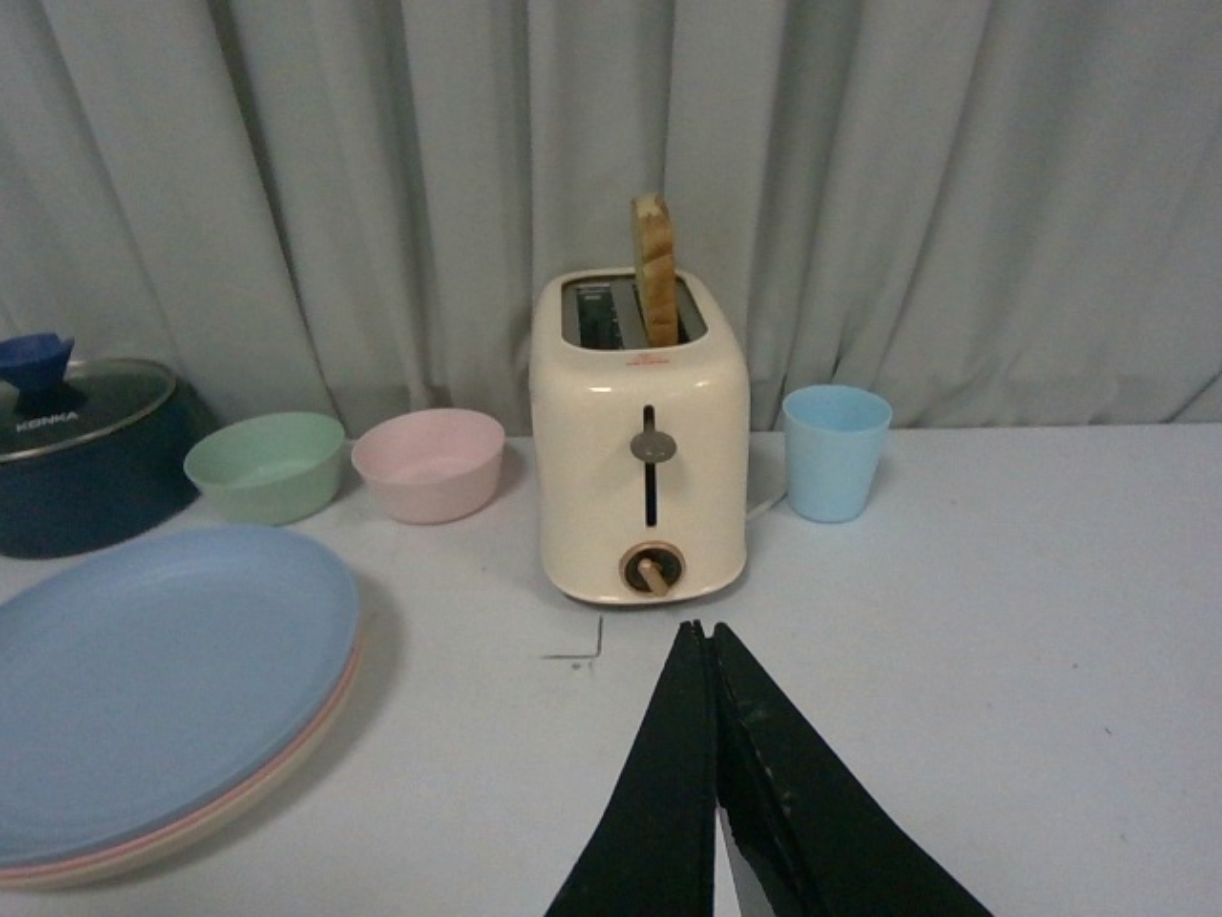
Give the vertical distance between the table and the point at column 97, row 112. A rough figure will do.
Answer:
28 centimeters
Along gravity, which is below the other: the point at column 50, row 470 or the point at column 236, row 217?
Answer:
the point at column 50, row 470
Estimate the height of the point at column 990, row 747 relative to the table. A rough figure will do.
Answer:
0 centimeters
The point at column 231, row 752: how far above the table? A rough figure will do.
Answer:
0 centimeters
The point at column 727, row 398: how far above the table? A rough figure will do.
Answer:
14 centimeters
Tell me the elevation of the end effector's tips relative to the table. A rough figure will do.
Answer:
26 centimeters
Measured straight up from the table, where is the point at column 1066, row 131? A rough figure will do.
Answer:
26 centimeters
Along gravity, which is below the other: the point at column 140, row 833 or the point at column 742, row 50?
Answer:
the point at column 140, row 833
